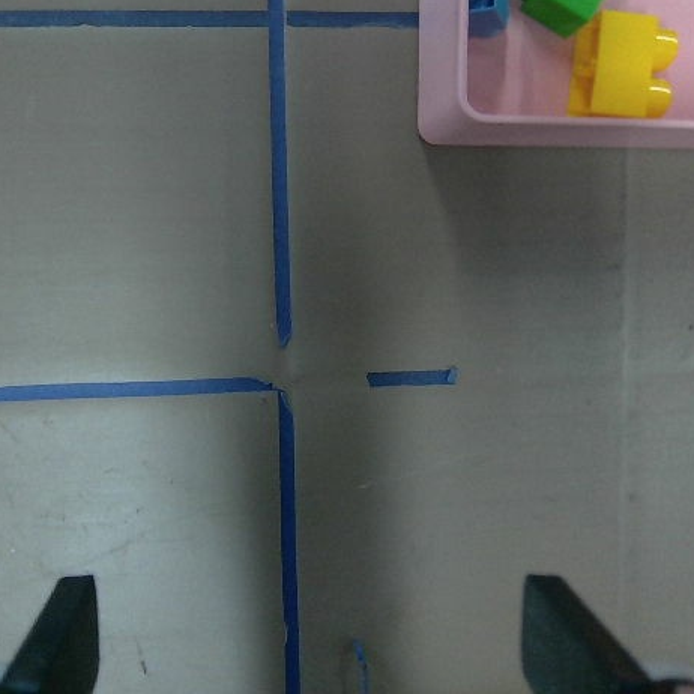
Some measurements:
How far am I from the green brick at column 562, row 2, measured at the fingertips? 41.5 cm
